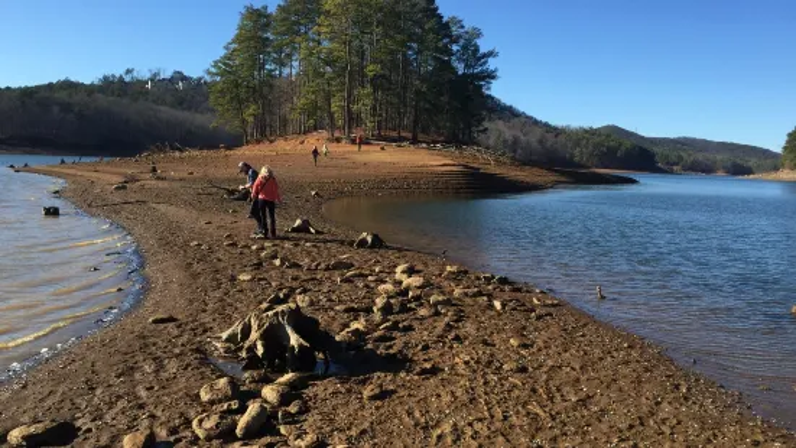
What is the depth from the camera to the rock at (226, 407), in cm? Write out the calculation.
Edge pixels: (212, 407), (243, 405)
Real size across the line of sight ≈ 26.4 cm
Apparent size = √((243 - 212)² + (407 - 405)²) = 31 px
Focal length ≈ 570 px
Depth = focal length · real size / apparent size = 570 · 26.4 / 31 = 485.4 cm
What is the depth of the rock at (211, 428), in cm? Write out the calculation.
Edge pixels: (191, 426), (235, 426)
Real size across the line of sight ≈ 35.5 cm
Apparent size = 235 - 191 = 44 px
Depth = focal length · real size / apparent size = 570 · 35.5 / 44 = 459.9 cm
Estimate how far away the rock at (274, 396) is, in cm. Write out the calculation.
Edge pixels: (260, 395), (290, 395)
Real size across the line of sight ≈ 27.2 cm
Apparent size = 290 - 260 = 30 px
Depth = focal length · real size / apparent size = 570 · 27.2 / 30 = 516.8 cm
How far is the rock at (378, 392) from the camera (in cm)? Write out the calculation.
Edge pixels: (362, 393), (391, 391)
Real size across the line of sight ≈ 27.9 cm
Apparent size = √((391 - 362)² + (393 - 391)²) = 29 px
Depth = focal length · real size / apparent size = 570 · 27.9 / 29 = 548.4 cm
